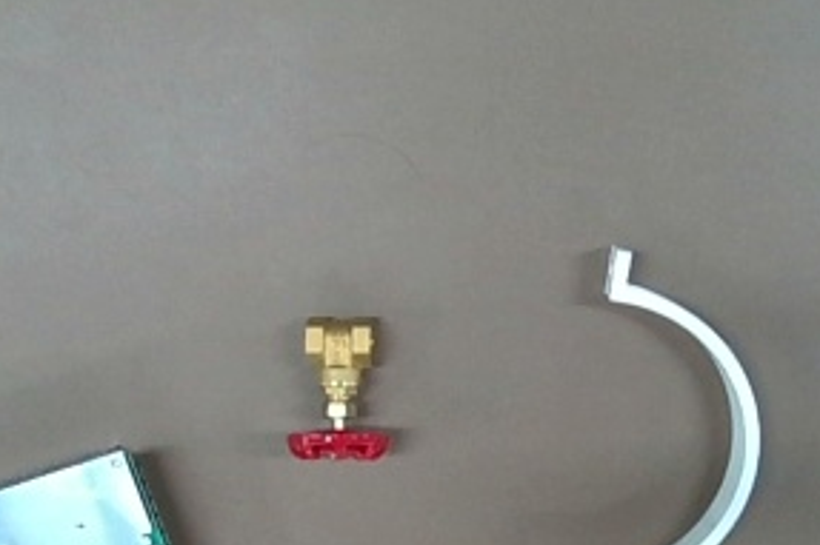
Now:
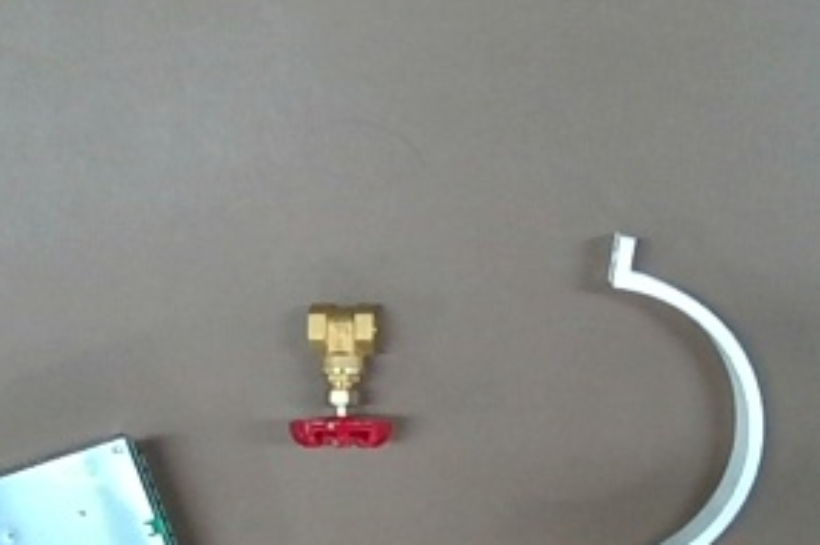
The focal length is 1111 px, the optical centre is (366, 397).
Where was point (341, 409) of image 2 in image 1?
[339, 422]
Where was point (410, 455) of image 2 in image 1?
[407, 467]
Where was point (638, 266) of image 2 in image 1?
[634, 279]
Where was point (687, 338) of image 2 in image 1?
[683, 350]
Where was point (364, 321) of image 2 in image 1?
[361, 334]
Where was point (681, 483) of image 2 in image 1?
[677, 495]
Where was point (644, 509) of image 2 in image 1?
[641, 521]
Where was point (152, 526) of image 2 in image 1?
[150, 539]
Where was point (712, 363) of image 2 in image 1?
[708, 376]
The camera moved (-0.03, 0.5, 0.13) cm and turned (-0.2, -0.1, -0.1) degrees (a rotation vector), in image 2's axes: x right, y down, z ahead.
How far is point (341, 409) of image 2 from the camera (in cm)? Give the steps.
Same point in image 1: (339, 422)
Lens distortion: small
Without the rotation = (339, 422) rotated by (0.2, 0.1, 0.1) degrees = (341, 418)
Shift in y = 418 − 409 = 9 px, too small to triangulate
Estimated depth ≈ 56.8 cm
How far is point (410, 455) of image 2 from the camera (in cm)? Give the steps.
Same point in image 1: (407, 467)
Lens distortion: small
Without the rotation = (407, 467) rotated by (0.2, 0.1, 0.1) degrees = (409, 463)
Shift in y = 463 − 455 = 8 px, too small to triangulate
Estimated depth ≈ 59.7 cm
